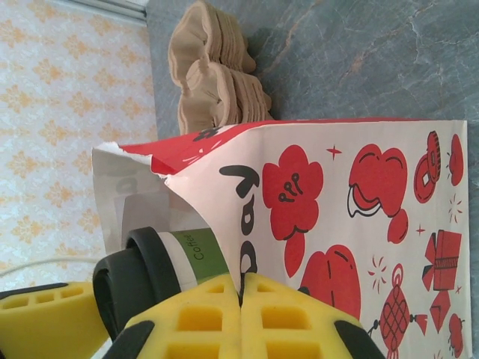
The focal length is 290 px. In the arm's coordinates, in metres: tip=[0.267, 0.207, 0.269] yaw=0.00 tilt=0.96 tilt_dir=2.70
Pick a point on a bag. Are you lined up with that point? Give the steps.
Bag: at (345, 209)
Going straight down, the gripper lands at: (472, 203)
Error right in the image ≈ -0.011 m
Error up in the image ≈ 0.015 m (measured in the arm's xy plane; from this camera angle, the point appears below the landing spot)
Image right, in the arm's axes = (cos(yaw), sin(yaw)) = (cos(0.00), sin(0.00)) = (1.000, 0.000)
Image up, in the arm's axes = (-sin(yaw), cos(yaw)) = (0.000, 1.000)
Move = error right × image right + error up × image up = -0.011 × (1.000, 0.000) + 0.015 × (0.000, 1.000) = (-0.011, 0.015) m
New position = tip + move = (0.267, 0.207) + (-0.011, 0.015) = (0.256, 0.222) m
Distance to move = √((-0.011)² + 0.015²) = 0.019 m
Lined up (within 0.02 m)? 0.019 < 0.02, so yes
